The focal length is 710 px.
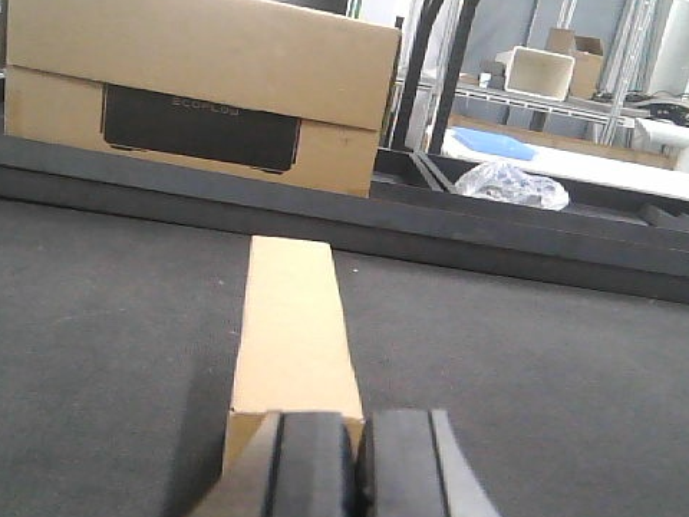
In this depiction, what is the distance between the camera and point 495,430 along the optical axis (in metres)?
0.604

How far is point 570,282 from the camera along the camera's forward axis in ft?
3.333

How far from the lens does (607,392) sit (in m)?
0.714

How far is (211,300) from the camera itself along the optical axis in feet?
2.386

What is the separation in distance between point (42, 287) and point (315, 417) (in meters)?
0.634

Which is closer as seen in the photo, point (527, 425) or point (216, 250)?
point (527, 425)

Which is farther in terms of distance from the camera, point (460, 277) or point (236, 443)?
point (460, 277)

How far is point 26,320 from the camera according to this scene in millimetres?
616

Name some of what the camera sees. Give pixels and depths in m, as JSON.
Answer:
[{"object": "dark printed panel", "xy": [198, 129], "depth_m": 0.918}, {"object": "package", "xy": [290, 322], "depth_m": 0.362}, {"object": "crumpled plastic bag", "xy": [513, 183], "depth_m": 1.787}]

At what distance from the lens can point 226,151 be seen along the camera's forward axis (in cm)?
93.7

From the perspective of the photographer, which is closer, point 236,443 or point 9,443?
point 236,443

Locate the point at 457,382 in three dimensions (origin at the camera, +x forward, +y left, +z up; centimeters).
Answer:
(66.8, -10.7, -11.8)

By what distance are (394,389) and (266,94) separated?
45.5cm

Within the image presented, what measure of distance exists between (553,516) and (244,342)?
296 millimetres

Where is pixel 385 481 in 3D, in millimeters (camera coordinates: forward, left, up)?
(99, -6, -31)

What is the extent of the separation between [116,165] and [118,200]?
46mm

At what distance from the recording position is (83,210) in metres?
0.904

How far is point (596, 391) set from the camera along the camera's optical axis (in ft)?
2.338
